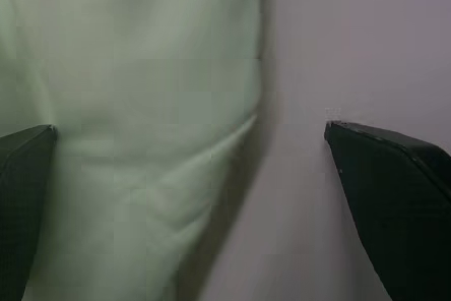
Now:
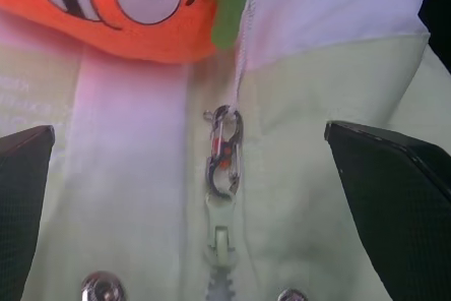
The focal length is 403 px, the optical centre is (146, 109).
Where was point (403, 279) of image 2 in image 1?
on the gripper
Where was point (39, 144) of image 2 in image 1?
on the gripper
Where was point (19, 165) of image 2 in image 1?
on the gripper
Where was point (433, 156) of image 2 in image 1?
on the gripper
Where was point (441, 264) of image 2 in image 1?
on the gripper
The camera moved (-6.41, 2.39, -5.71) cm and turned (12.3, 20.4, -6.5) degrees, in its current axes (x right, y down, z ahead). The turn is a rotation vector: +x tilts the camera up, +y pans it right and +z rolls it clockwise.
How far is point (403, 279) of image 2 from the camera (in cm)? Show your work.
In image 1: it moves with the camera, so can't triangulate
Estimated depth ≈ 7.5 cm
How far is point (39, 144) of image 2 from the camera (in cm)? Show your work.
In image 1: it moves with the camera, so can't triangulate
Estimated depth ≈ 9.3 cm
